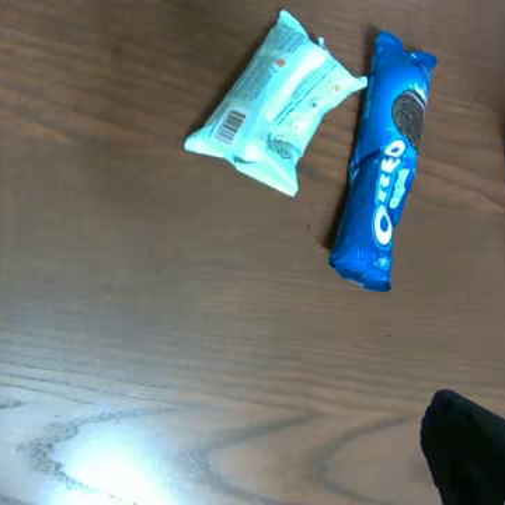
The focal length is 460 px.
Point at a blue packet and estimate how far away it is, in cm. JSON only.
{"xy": [383, 163], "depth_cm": 33.4}
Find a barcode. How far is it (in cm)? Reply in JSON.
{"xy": [230, 125], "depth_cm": 31.0}
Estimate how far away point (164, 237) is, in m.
0.331
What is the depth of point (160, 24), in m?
0.331
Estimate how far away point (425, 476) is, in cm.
37.5
